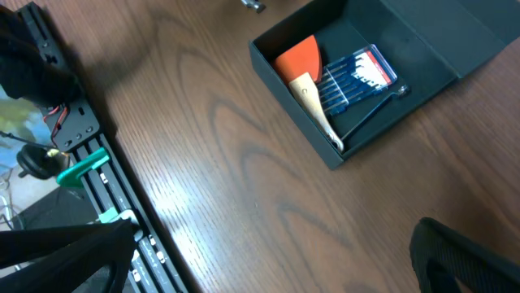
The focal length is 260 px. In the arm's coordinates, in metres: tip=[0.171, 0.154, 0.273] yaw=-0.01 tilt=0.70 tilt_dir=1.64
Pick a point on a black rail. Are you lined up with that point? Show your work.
Black rail: at (81, 133)
Where the gripper would land if it went straight down: (271, 225)
Gap right in the image ≈ -0.284 m
Gap up in the image ≈ 0.129 m
Image right, in the arm's axes = (cos(yaw), sin(yaw)) = (cos(-0.01), sin(-0.01)) = (1.000, -0.010)
Image up, in the arm's axes = (-sin(yaw), cos(yaw)) = (0.010, 1.000)
Move = gap right × image right + gap up × image up = -0.284 × (1.000, -0.010) + 0.129 × (0.010, 1.000) = (-0.283, 0.132) m
New position = tip + move = (0.171, 0.154) + (-0.283, 0.132) = (-0.112, 0.286) m
Distance to move = √((-0.283)² + 0.132²) = 0.312 m
Lined up (within 0.02 m)? 0.312 ≥ 0.02, so no
